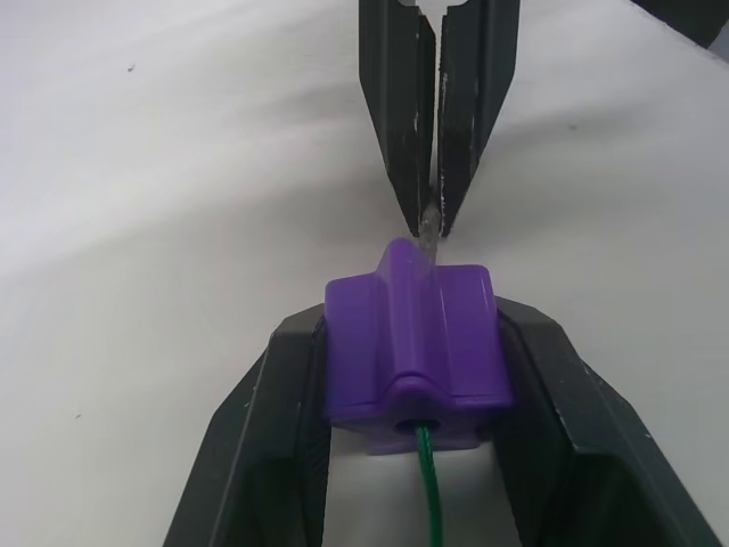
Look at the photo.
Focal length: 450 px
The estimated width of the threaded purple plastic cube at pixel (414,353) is 2.9 cm.
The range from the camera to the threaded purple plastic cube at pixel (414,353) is 6.8 cm.
